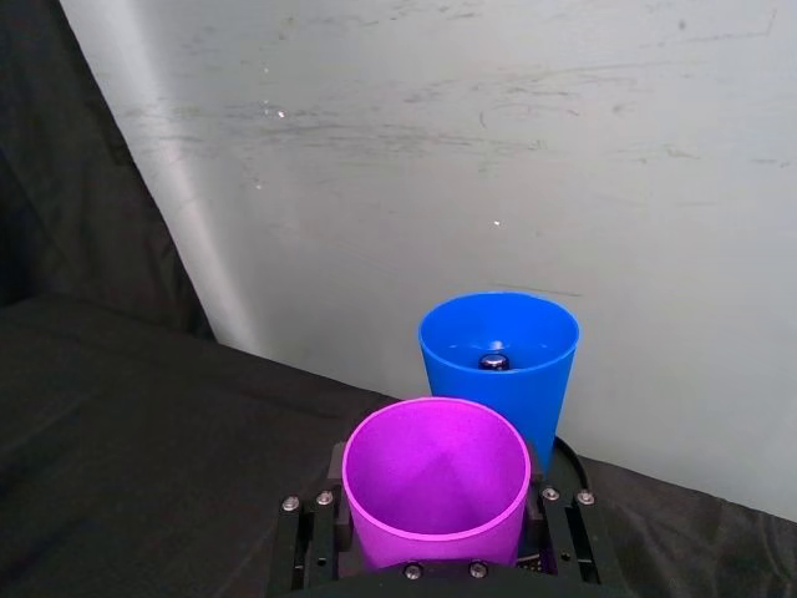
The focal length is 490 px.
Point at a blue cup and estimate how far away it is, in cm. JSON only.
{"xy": [521, 327], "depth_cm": 23.7}
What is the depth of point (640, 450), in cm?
69.8
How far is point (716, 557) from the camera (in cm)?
27.8
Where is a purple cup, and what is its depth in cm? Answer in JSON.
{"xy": [436, 467], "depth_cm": 14.4}
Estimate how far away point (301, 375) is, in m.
0.47
